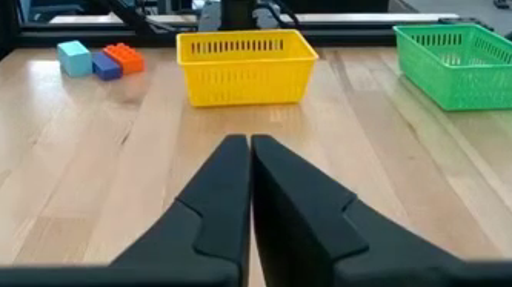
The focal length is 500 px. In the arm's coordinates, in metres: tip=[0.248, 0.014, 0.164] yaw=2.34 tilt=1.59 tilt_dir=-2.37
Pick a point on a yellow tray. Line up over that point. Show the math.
Yellow tray: at (245, 66)
Spot straight below the gripper: below the picture
Error right in the picture: about 0.026 m
Error up in the picture: about 0.408 m
Picture right, in the arm's axes = (cos(yaw), sin(yaw)) = (cos(2.34), sin(2.34)) = (-0.696, 0.718)
Picture up, in the arm's axes = (-sin(yaw), cos(yaw)) = (-0.718, -0.696)
Move = error right * picture right + error up * picture up = 0.026 * (-0.696, 0.718) + 0.408 * (-0.718, -0.696) = (-0.311, -0.265) m
Target = tip + move = (0.248, 0.014) + (-0.311, -0.265) = (-0.063, -0.251) m
Distance to move = sqrt((-0.311)^2 + (-0.265)^2) = 0.409 m
Lined up to begin with (within 0.02 m)? 0.409 >= 0.02, so no
